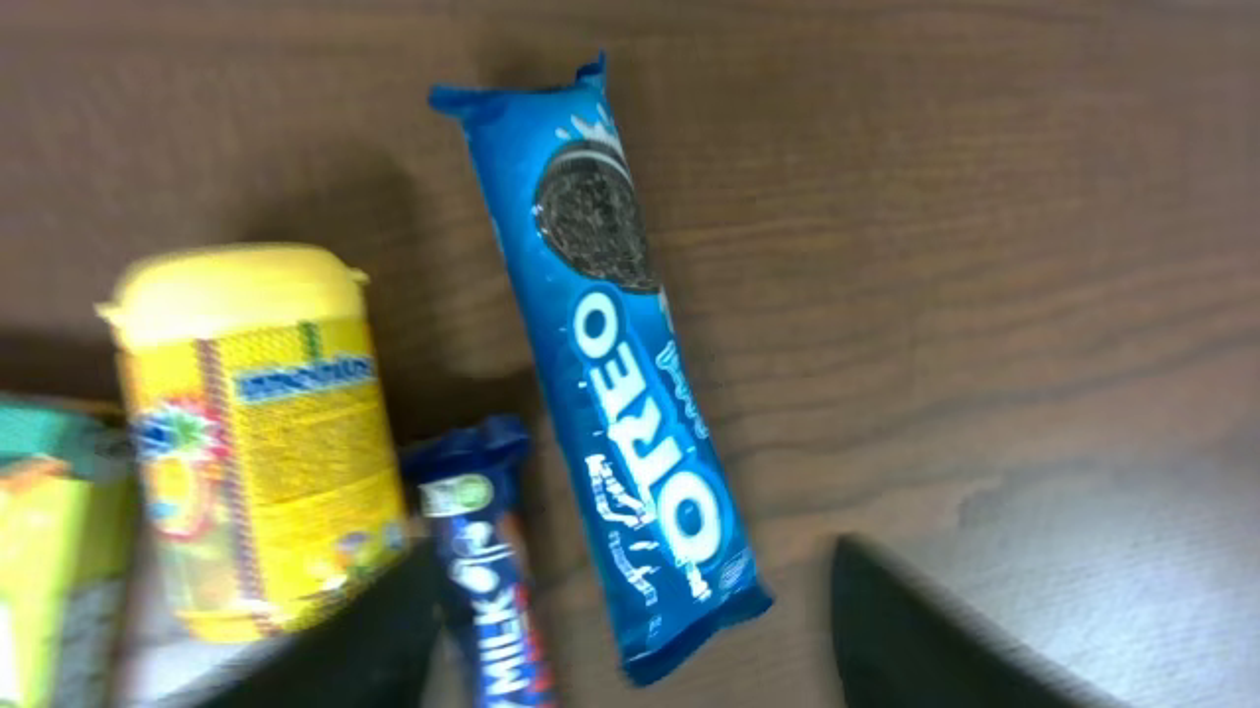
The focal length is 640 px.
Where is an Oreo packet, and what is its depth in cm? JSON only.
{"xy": [666, 539], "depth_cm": 18.0}
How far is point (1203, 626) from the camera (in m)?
0.265
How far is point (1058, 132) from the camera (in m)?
0.248
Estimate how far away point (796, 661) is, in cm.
23.1
